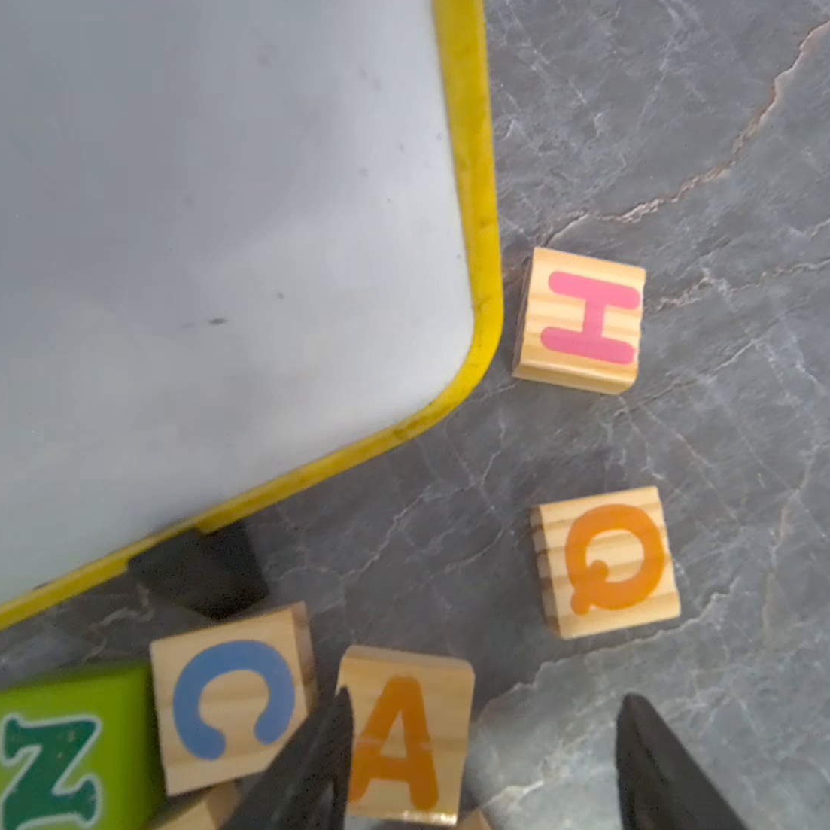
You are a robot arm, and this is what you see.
Query: How much distance separates the camera from the whiteboard seen at 93,272?
Result: 65 millimeters.
Query: How far are the pincers' tips from the block seen at 408,747?
Result: 23 millimeters.
Query: Compared with the jaws, is the whiteboard seen at 93,272 on the left or the right?
Result: Left.
Query: Gripper-frame vertical error to the whiteboard seen at 93,272?
Result: Up 77 millimeters.
